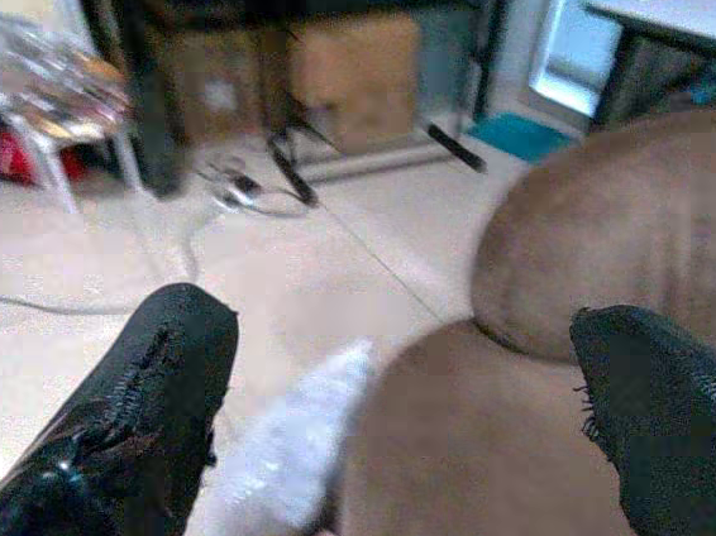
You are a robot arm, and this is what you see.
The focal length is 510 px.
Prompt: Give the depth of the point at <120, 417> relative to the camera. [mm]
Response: 62

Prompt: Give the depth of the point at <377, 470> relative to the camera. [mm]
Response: 561

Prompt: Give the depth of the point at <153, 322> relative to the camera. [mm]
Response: 80

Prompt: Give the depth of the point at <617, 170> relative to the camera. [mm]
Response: 594

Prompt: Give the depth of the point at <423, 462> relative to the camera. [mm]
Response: 552

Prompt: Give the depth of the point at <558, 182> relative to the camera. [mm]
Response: 614

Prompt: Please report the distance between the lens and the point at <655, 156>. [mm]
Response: 587

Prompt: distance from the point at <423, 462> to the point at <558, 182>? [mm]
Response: 361

